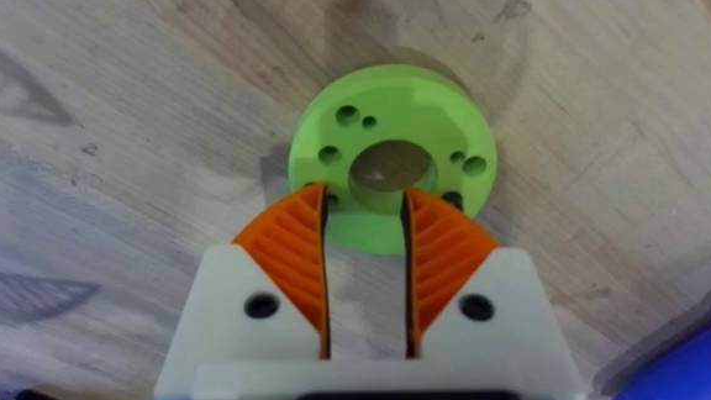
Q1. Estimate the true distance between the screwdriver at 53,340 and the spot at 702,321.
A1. Not visible

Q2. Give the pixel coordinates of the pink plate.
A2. No pink plate in view

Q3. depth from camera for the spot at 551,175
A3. Roughly 0.217 metres

